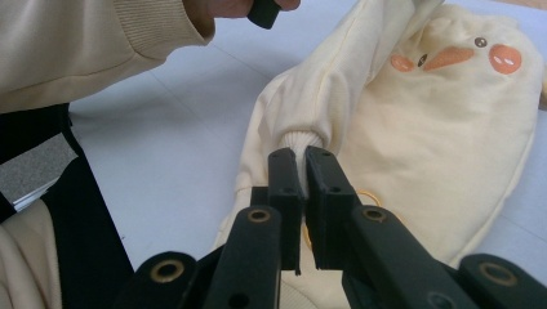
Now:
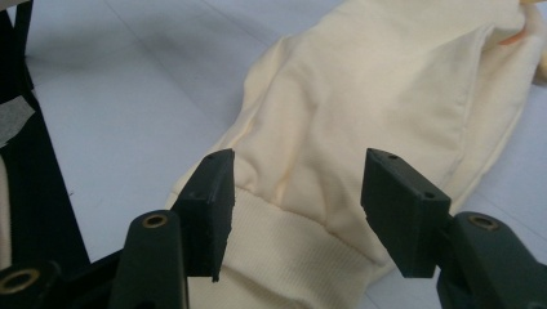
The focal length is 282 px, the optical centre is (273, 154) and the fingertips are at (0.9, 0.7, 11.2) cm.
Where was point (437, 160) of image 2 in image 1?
[461, 190]
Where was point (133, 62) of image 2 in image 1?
[166, 111]
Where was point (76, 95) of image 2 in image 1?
[118, 146]
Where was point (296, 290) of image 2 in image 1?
out of view
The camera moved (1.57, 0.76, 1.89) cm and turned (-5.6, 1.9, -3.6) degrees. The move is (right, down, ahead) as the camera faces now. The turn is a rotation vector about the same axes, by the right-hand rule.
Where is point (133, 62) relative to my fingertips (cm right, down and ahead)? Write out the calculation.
Match in image 1: (166, 111)
Lens distortion: small
Corrected for the turn = (166, 111) rotated by (5.6, -1.9, 3.6) degrees = (157, 74)
Disparity in x = 157 - 133 = 24 px
Pixels from centre = 157 - 273 = -116 px
Depth = (focal length × move right - pixels from centre × move ahead) / disparity = (282 × 1.57 - (-116) × 1.89) / 24 = (442.74 - (-219.24)) / 24 = 661.98 / 24 = 27.6 cm
Right of the camera = (x - centre x) × depth / focal length = (133 - 273) × 27.6 / 282 = -13.7 cm
Down from the camera = (y - centre y) × depth / focal length = (62 - 154) × 27.6 / 282 = -9.0 cm
From the fingertips = (right, down, depth) - fingertips = (-13.7, -9.0, 27.6) - (0.9, 0.7, 11.2) = (-14.6, -9.7, 16.4) cm
Would the fingertips close on that exact spot? no
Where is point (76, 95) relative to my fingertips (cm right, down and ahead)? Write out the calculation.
Match in image 1: (118, 146)
Lens distortion: small
Corrected for the turn = (118, 146) rotated by (5.6, -1.9, 3.6) degrees = (106, 108)
Disparity in x = 106 - 76 = 30 px
Pixels from centre = 106 - 273 = -167 px
Depth = (focal length × move right - pixels from centre × move ahead) / disparity = (282 × 1.57 - (-167) × 1.89) / 30 = (442.74 - (-315.63)) / 30 = 758.37 / 30 = 25.3 cm
Right of the camera = (x - centre x) × depth / focal length = (76 - 273) × 25.3 / 282 = -17.7 cm
Down from the camera = (y - centre y) × depth / focal length = (95 - 154) × 25.3 / 282 = -5.3 cm
From the fingertips = (right, down, depth) - fingertips = (-17.7, -5.3, 25.3) - (0.9, 0.7, 11.2) = (-18.6, -6.0, 14.1) cm
Would the fingertips close on that exact spot? no
